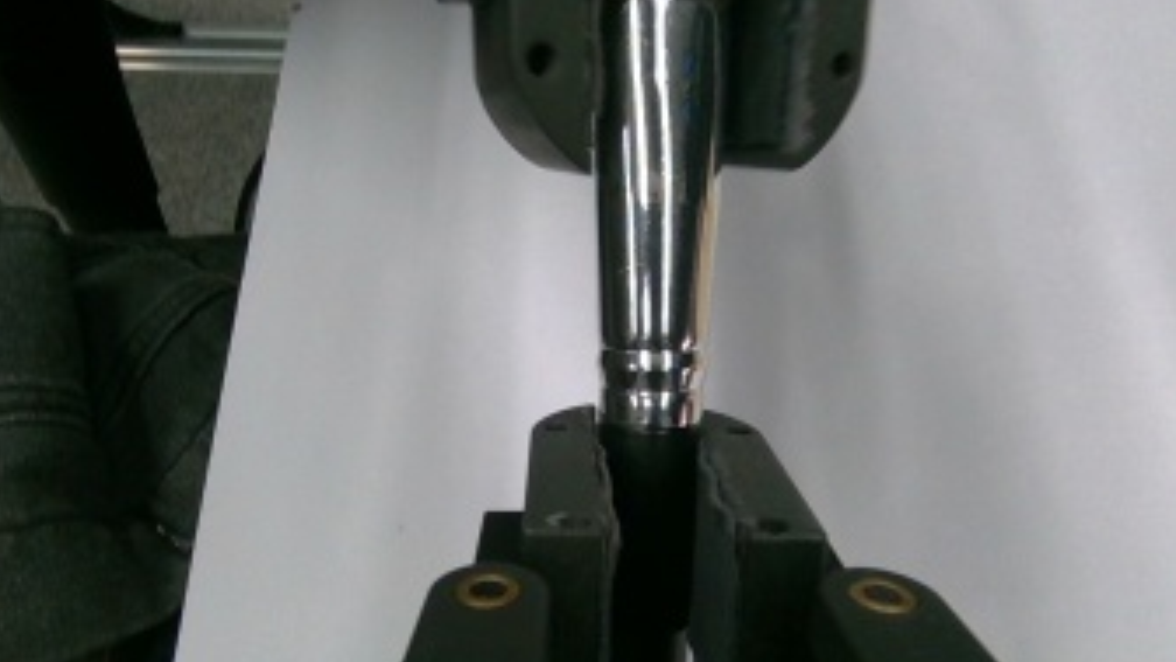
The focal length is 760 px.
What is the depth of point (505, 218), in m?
0.205
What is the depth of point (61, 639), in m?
0.204
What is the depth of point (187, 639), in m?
0.159
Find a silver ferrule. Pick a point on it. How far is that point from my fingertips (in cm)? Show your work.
Where the fingertips would meet: pixel (622, 457), depth ≈ 11.2 cm
Silver ferrule: pixel (663, 78), depth ≈ 7.5 cm
Ahead = object depth − fingertip depth = 7.5 − 11.2 = -3.7 cm
Right of the fingertips ≈ 0.1 cm
Down from the fingertips ≈ -4.0 cm
Distance = √(ahead² + right² + down²) = √((-3.7)² + 0.1² + (-4.0)²) = 5.4 cm
